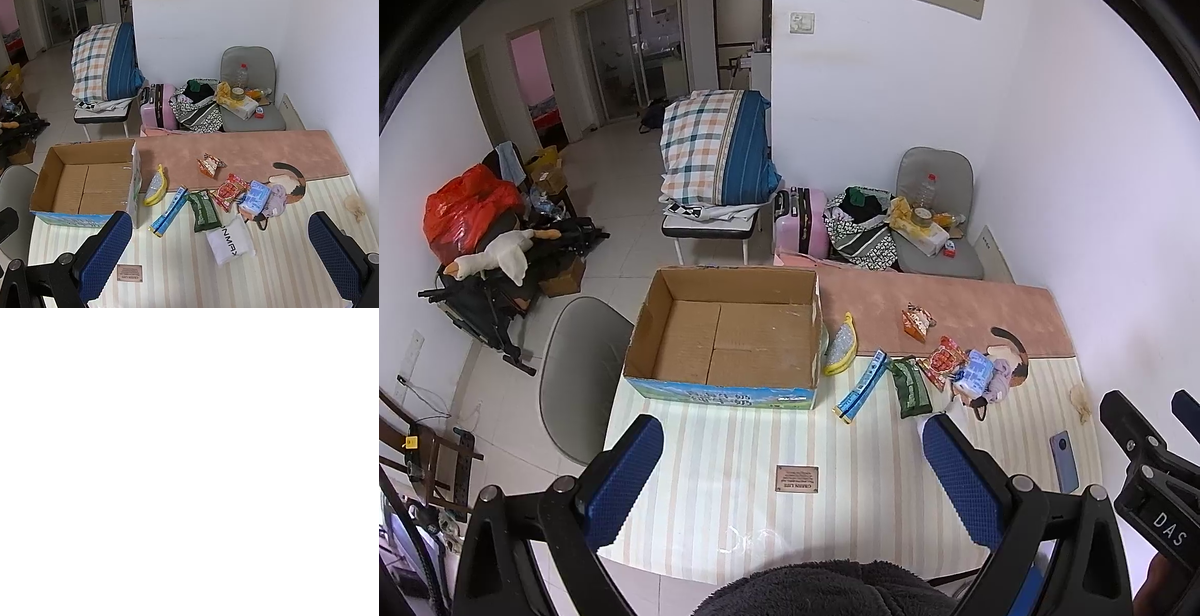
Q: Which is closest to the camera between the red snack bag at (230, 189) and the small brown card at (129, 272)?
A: small brown card
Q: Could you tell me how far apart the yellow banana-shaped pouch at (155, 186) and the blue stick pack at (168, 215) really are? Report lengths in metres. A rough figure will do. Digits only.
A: 0.10
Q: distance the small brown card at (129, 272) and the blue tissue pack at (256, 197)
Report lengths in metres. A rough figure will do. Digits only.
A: 0.45
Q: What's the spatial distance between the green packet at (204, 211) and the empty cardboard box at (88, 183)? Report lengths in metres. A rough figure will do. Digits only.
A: 0.42
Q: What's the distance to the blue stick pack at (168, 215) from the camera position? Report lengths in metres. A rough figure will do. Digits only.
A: 0.61
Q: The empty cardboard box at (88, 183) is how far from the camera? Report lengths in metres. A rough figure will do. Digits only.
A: 0.69
